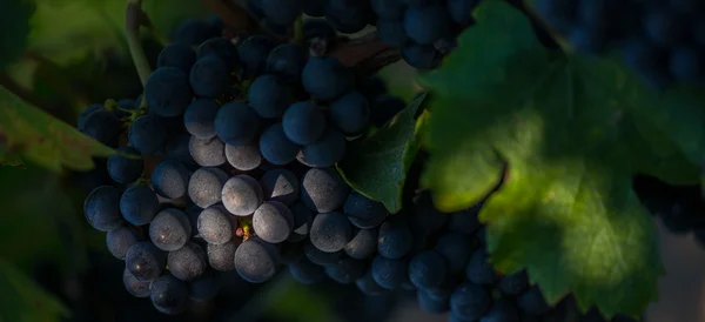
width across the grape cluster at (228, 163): 9 cm
